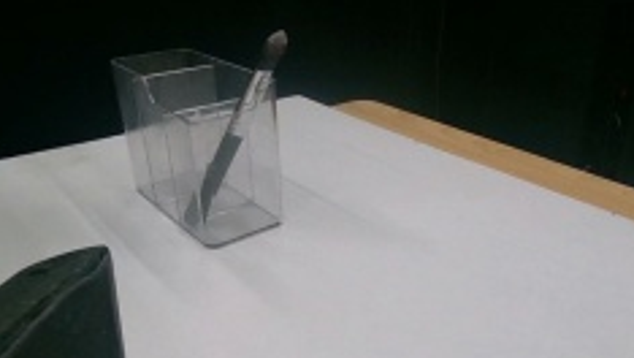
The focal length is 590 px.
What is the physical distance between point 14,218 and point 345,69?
3.361 ft

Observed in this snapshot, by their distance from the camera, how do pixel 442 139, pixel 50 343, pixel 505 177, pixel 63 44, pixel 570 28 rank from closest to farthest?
pixel 50 343, pixel 505 177, pixel 442 139, pixel 63 44, pixel 570 28

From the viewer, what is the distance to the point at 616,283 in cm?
33.4

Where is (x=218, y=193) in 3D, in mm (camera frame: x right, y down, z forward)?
(-62, 10, 377)

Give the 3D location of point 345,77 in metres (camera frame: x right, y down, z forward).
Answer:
(0.068, -0.233, 1.383)

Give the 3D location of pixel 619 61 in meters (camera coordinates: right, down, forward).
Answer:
(0.756, -0.295, 1.450)

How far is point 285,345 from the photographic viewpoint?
0.29m

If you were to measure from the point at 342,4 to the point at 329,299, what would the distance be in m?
1.09

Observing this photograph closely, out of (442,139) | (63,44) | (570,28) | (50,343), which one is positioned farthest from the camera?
(570,28)

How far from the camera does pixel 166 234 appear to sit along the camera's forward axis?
40.7cm

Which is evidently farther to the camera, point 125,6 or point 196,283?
point 125,6

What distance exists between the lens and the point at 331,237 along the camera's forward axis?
0.40 m

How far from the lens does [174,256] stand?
37.9 cm

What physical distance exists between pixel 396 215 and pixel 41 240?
243 mm

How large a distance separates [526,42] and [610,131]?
1.059ft

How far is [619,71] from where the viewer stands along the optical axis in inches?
57.39

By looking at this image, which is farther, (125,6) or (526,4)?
(526,4)

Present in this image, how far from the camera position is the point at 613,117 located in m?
1.50

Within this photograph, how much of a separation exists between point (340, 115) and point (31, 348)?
582 millimetres

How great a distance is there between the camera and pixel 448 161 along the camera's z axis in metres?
0.52

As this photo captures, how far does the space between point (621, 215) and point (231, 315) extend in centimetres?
31.6

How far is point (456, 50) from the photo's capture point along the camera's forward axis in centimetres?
159.4

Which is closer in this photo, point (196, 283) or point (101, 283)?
point (101, 283)
